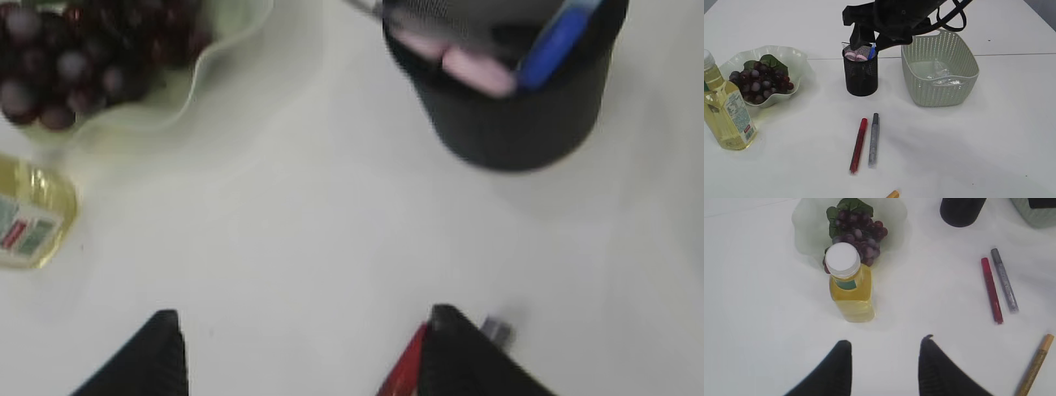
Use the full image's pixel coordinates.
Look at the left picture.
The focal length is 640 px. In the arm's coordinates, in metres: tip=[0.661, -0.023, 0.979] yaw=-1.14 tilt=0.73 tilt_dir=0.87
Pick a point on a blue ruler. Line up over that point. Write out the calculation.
Blue ruler: at (569, 28)
Going straight down, the gripper lands at: (438, 330)
Error right in the image ≈ 0.061 m
Error up in the image ≈ 0.096 m
Image right, in the arm's axes = (cos(yaw), sin(yaw)) = (cos(-1.14), sin(-1.14)) = (0.418, -0.909)
Image up, in the arm's axes = (-sin(yaw), cos(yaw)) = (0.909, 0.418)
Move = error right × image right + error up × image up = 0.061 × (0.418, -0.909) + 0.096 × (0.909, 0.418) = (0.113, -0.015) m
New position = tip + move = (0.661, -0.023) + (0.113, -0.015) = (0.774, -0.038) m
Distance to move = √(0.113² + (-0.015)²) = 0.114 m
Lined up before the move (within 0.02 m)? 0.114 ≥ 0.02, so no
